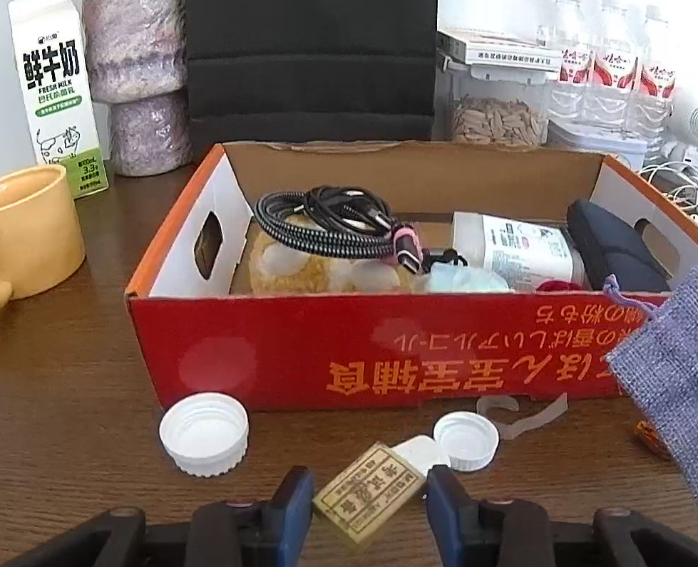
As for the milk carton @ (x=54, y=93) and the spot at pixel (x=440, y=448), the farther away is the milk carton @ (x=54, y=93).
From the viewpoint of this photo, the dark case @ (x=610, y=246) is 0.298 metres away.
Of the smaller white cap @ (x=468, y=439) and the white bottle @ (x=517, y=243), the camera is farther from the white bottle.
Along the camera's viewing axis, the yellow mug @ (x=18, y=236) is 0.332 metres out.
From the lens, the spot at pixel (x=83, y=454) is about 0.230 metres away.
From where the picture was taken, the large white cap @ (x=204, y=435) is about 0.223 metres away.
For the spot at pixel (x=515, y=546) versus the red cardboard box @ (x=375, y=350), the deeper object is the red cardboard box @ (x=375, y=350).
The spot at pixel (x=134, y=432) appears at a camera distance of 0.244 metres.
